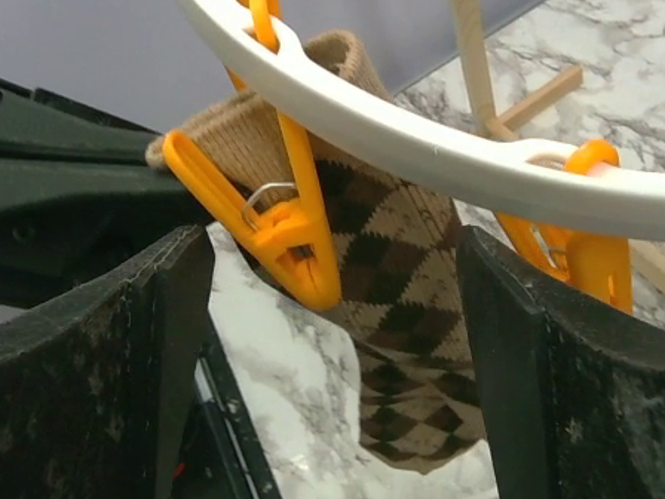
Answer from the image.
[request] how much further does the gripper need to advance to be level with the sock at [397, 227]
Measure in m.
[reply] 0.010
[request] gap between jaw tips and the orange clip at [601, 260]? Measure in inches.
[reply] 2.6
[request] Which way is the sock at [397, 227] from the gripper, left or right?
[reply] right
